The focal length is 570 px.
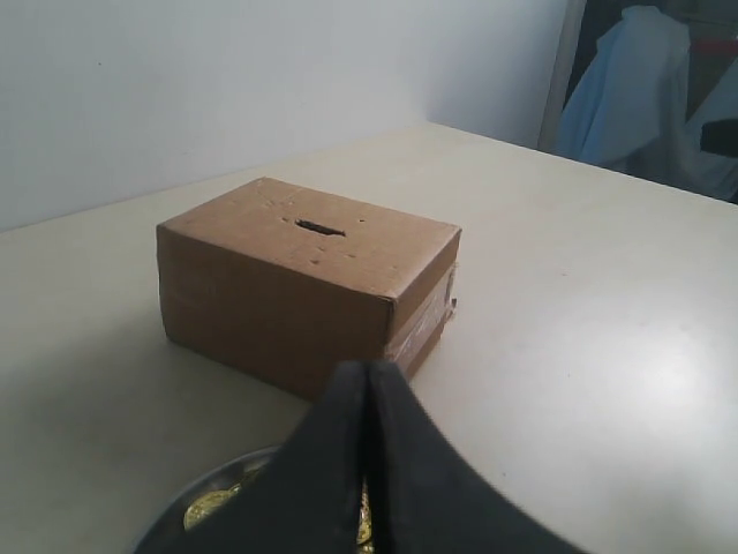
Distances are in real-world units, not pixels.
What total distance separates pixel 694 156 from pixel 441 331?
1756 mm

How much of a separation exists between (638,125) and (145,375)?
1838 mm

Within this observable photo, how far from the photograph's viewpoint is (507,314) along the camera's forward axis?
1.726 feet

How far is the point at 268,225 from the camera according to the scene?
42.5 cm

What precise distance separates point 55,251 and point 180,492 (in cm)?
36.3

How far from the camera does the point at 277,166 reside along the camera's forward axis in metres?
0.840

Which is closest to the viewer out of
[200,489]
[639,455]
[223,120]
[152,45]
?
[200,489]

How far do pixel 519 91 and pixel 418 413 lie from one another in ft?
4.484

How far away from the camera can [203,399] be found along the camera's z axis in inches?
16.00

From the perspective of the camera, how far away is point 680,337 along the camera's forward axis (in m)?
0.510

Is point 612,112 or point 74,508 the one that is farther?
point 612,112

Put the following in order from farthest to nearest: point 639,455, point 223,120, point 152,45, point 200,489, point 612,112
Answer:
point 612,112 → point 223,120 → point 152,45 → point 639,455 → point 200,489

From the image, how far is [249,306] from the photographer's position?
1.311 ft

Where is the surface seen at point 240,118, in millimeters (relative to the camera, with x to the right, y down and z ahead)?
(-173, -182, 780)

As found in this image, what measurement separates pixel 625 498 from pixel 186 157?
2.024ft

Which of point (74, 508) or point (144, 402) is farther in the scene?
point (144, 402)

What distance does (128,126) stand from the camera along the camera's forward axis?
0.669 m

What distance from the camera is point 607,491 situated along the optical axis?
359 millimetres

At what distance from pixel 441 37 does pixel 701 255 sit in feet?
1.990

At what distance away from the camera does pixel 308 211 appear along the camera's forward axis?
0.453 meters

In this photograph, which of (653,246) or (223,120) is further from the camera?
(223,120)

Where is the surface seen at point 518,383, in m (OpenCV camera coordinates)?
(0.118, 0.103, 0.443)

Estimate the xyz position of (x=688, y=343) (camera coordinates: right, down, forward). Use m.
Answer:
(0.283, 0.081, 0.504)
